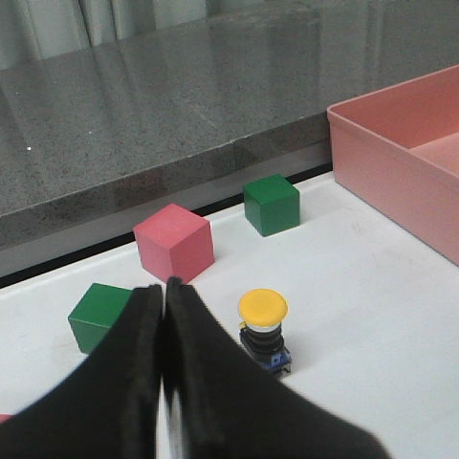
Question: Which is the smaller physical object here, the yellow cap at x=262, y=306 or the pink cube at x=173, y=238?
Answer: yellow cap

Question: What vertical direction in the picture is the yellow cap at x=262, y=306 from the pink plastic box at x=401, y=134, up or down?
Answer: down

Question: How should the green cube at x=271, y=198 be displaced, using the camera's left/right, up/down and forward/back directions, so that it sits where the yellow cap at x=262, y=306 is? Answer in cm. Round it. Positive means left and up and forward.
Answer: [4, -9, -16]

Question: camera frame: the location of the green cube at x=271, y=198 relative to the pink cube at x=173, y=238, as left/right, up/down, forward/back distances? Answer in cm. Round it. Use signs: + is left and up and forward.
Answer: [-11, 4, 5]

Question: Given that the pink plastic box at x=401, y=134 won't move, must the green cube at x=271, y=198 go left or right to reach it?
Answer: right

Question: Relative to where the yellow cap at x=262, y=306 is, is the pink plastic box at x=401, y=134 farther from the lens or closer to it?
Answer: farther

